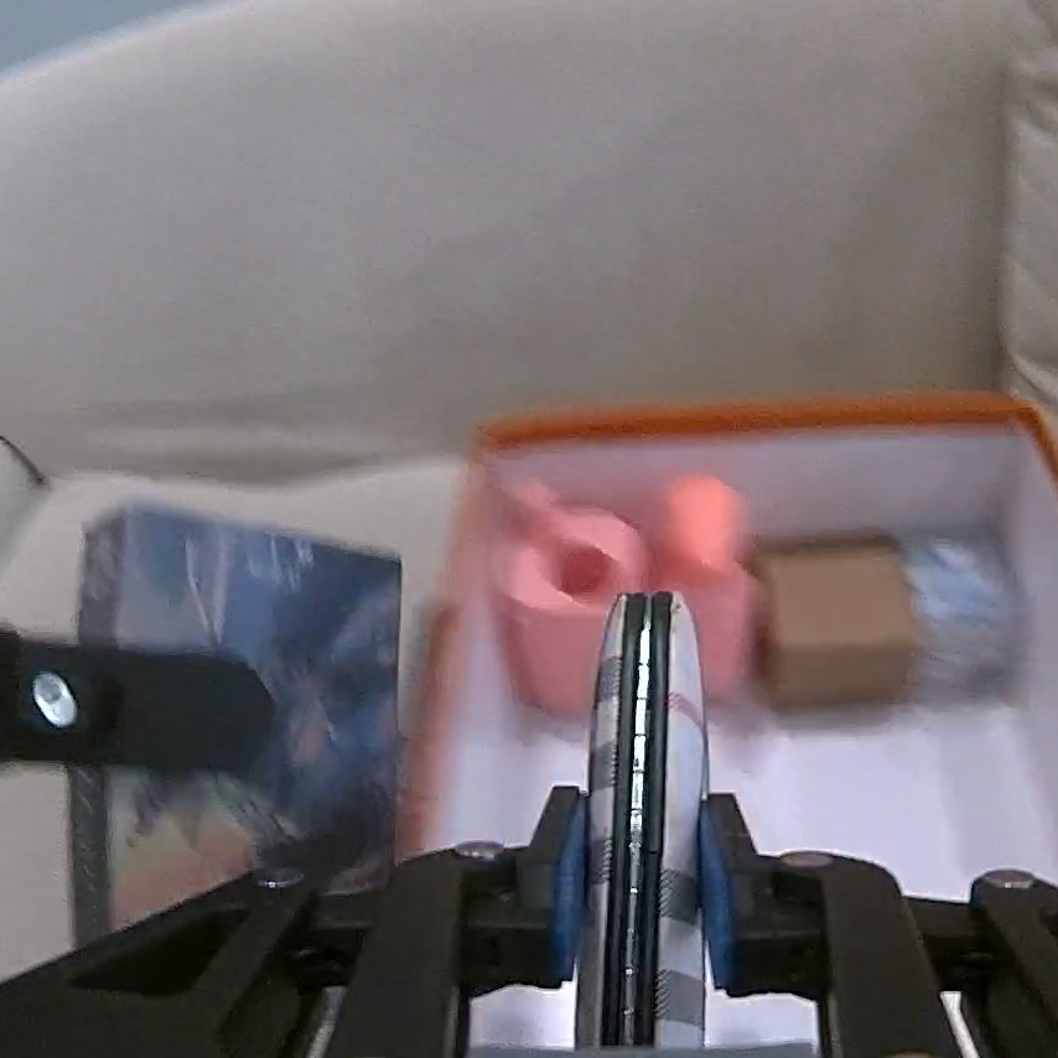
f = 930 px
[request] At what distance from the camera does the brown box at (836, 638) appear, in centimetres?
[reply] 34.9 cm
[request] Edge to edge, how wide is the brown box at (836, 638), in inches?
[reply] 2.4 in
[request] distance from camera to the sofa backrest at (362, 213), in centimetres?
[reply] 47.3 cm
